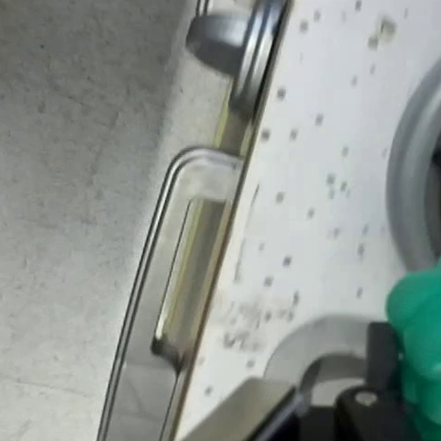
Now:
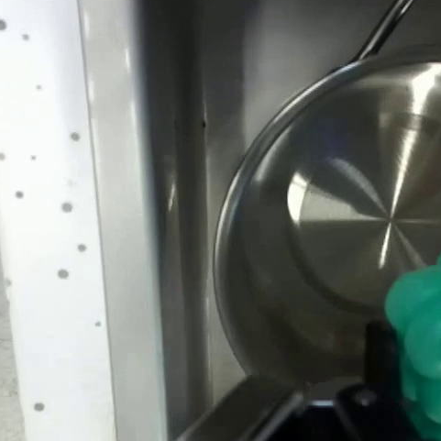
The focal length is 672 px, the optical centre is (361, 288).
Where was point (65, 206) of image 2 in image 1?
out of view
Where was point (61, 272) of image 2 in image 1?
out of view
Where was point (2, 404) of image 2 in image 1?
out of view
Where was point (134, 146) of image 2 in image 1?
out of view
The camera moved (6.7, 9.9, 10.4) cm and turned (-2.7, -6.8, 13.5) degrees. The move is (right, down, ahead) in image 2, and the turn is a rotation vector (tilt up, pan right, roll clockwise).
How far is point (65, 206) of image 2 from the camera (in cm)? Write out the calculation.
In image 1: out of view, so can't triangulate
Depth: about 18.4 cm
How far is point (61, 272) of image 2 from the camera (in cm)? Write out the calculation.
In image 1: out of view, so can't triangulate
Depth: about 19.1 cm
